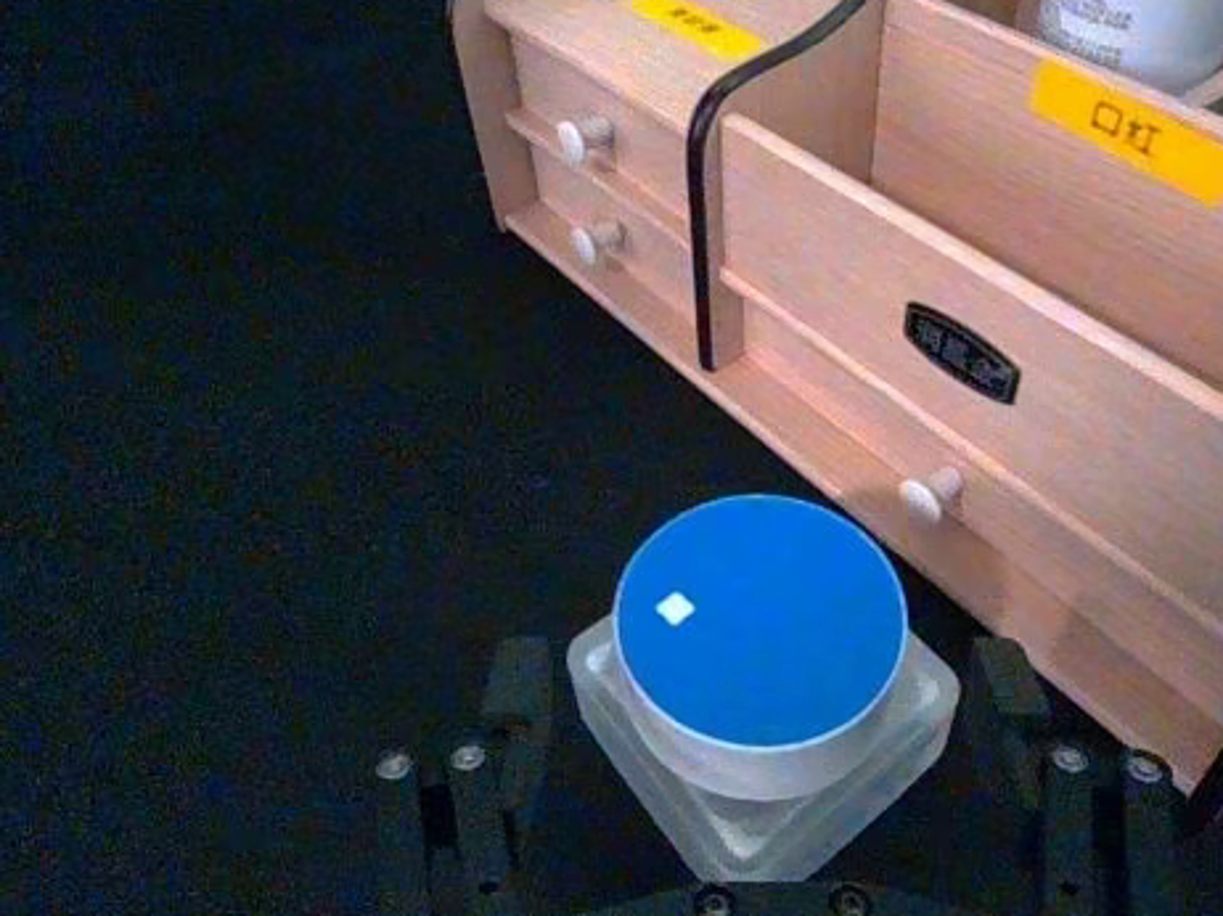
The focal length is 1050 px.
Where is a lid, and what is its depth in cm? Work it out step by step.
Pixel: (761, 607)
Edges: (618, 622), (906, 622)
Size in the image = 906 - 618 = 288 px
Physical size ≈ 5.2 cm
Depth = focal length × physical size / size in the image = 1050 × 5.2 / 288 = 19.0 cm
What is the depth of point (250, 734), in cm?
23.6
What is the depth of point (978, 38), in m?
0.25
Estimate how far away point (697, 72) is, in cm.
28.0
